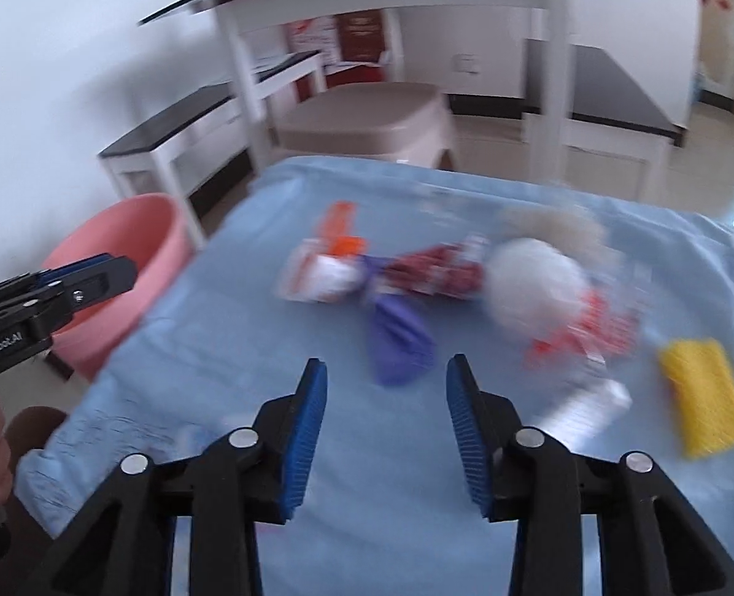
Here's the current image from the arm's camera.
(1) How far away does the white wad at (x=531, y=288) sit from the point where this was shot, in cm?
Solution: 19.3 centimetres.
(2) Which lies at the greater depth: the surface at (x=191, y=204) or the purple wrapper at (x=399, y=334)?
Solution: The surface at (x=191, y=204).
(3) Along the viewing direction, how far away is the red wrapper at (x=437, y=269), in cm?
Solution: 23.6 centimetres.
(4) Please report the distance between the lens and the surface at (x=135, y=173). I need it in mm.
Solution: 1006 millimetres.
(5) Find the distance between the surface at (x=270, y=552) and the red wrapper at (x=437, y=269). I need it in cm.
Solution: 19.6 centimetres.
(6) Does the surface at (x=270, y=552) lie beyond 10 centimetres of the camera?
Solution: Yes.
